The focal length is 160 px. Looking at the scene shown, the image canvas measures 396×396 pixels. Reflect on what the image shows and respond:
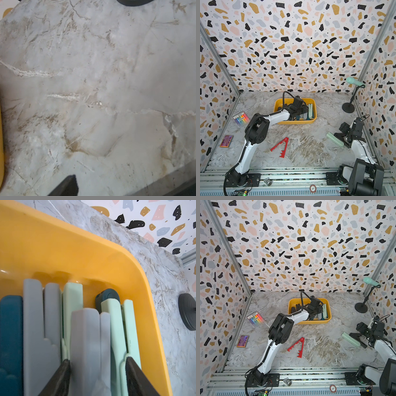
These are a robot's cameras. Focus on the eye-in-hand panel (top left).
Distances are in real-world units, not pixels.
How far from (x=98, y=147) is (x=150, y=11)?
0.614 ft

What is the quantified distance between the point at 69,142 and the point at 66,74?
10.0cm

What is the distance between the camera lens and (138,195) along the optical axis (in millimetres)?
164

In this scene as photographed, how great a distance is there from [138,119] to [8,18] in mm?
415

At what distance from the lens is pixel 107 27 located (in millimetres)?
252

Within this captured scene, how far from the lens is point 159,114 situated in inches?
6.66

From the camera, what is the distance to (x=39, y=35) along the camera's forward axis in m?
0.354

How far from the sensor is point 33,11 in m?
0.395

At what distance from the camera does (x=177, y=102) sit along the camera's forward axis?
16.0cm

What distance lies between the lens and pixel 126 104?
199mm

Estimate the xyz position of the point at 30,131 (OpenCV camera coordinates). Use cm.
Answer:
(-9.8, 4.8, 29.2)

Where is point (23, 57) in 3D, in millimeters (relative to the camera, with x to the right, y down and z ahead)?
(-136, -75, 363)

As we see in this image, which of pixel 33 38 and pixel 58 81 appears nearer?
pixel 58 81

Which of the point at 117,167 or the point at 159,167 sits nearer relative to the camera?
the point at 159,167

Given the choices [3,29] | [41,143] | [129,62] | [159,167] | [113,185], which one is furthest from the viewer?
[3,29]

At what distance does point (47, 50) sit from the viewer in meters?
0.325

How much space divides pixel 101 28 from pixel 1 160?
0.242m

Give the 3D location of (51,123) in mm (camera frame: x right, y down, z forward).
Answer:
(-64, 35, 270)

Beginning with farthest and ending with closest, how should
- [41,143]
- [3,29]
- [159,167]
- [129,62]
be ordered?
[3,29]
[41,143]
[129,62]
[159,167]

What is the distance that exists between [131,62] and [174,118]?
3.58 inches

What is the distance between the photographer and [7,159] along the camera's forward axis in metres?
0.307

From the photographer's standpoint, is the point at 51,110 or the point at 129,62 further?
the point at 51,110

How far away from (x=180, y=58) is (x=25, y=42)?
318 millimetres
